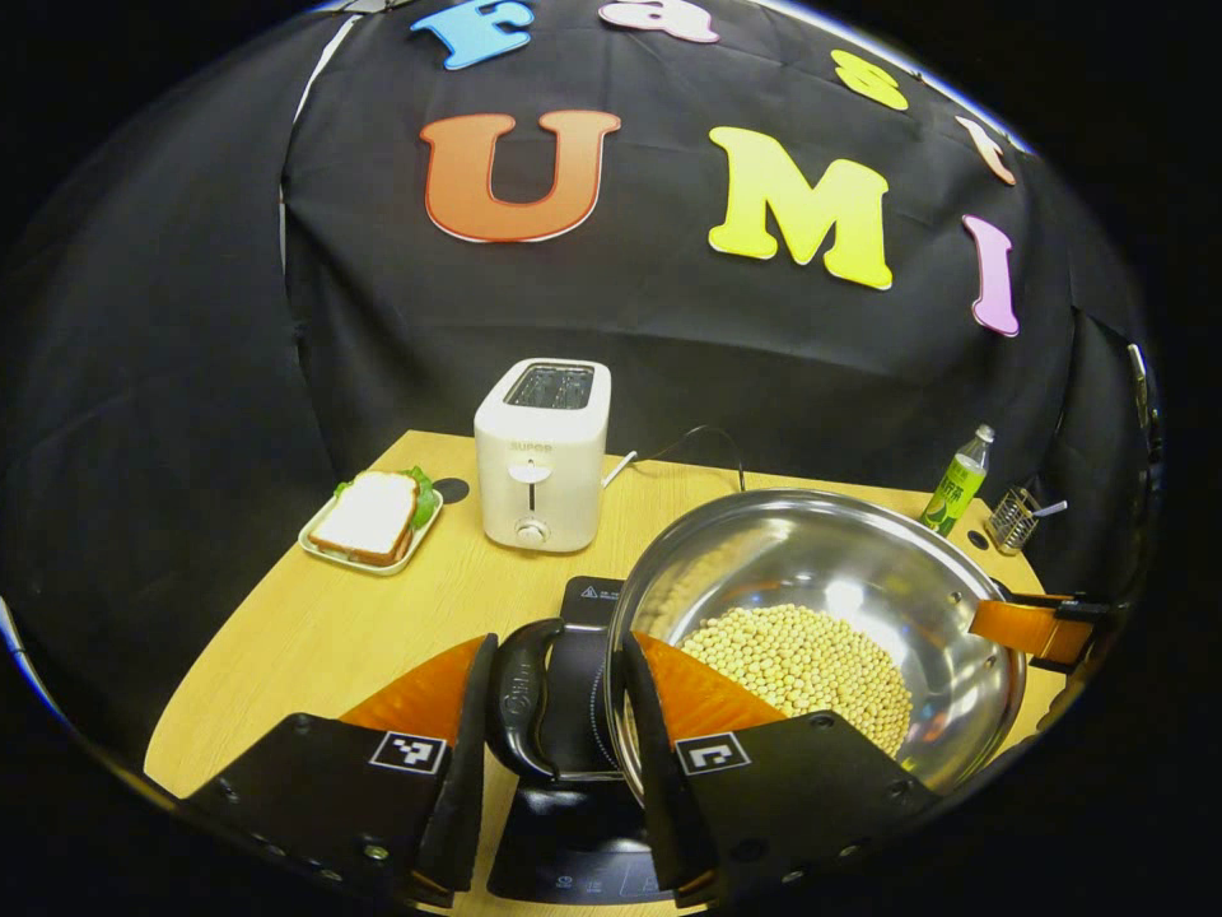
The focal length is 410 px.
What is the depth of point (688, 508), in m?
0.485
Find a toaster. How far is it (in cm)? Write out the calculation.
Pixel: (541, 451)
Edge pixels: (476, 448), (604, 460)
Size in the image = sqrt((604 - 476)^2 + (460 - 448)^2) = 129 px
Actual size ≈ 11.2 cm
Distance = focal length * actual size / size in the image = 410 * 11.2 / 129 = 35.6 cm
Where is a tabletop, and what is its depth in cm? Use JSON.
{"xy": [321, 624], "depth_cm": 29.1}
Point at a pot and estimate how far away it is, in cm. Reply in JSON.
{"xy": [817, 613], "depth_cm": 21.8}
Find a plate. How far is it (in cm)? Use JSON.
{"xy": [388, 569], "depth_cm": 34.6}
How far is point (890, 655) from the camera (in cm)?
18.0
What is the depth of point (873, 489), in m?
0.523
